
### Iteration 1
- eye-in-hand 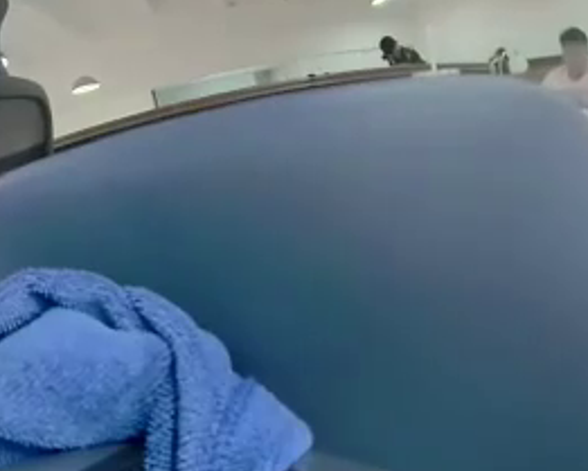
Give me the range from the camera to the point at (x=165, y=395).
approx. 3.4 inches

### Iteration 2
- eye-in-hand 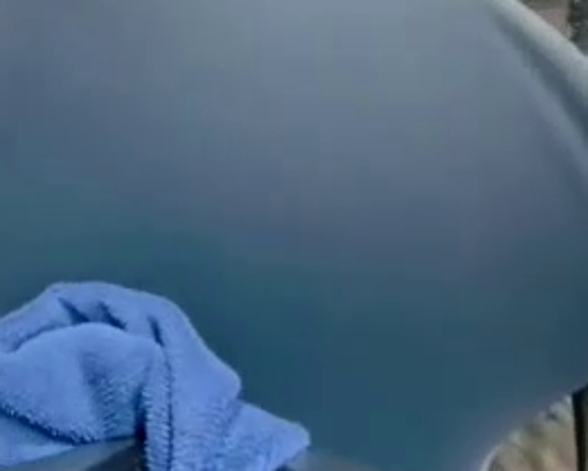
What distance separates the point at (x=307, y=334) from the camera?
approx. 5.1 inches
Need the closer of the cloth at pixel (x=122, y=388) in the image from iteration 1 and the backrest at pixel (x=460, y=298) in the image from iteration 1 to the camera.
the cloth
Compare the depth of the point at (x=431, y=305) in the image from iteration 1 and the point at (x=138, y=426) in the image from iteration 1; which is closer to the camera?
the point at (x=138, y=426) in the image from iteration 1
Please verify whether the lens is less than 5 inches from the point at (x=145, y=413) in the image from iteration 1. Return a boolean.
true
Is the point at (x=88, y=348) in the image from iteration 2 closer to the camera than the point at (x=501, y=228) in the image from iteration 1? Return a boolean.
true
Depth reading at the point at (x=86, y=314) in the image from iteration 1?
approx. 3.6 inches
